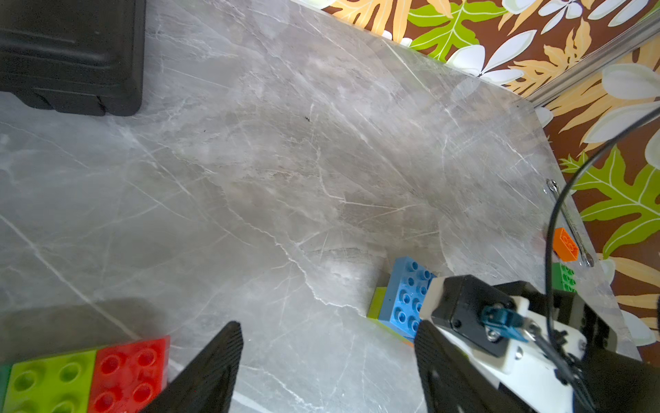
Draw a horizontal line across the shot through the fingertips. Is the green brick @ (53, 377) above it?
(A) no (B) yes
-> A
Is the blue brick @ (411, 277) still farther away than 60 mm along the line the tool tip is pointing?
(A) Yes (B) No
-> A
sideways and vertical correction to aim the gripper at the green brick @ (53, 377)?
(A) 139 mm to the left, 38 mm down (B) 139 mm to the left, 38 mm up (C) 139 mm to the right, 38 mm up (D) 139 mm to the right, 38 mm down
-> A
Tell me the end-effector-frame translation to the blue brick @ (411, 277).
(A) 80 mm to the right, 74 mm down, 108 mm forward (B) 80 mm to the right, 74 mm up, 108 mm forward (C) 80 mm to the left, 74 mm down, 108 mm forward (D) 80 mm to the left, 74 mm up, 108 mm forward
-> A
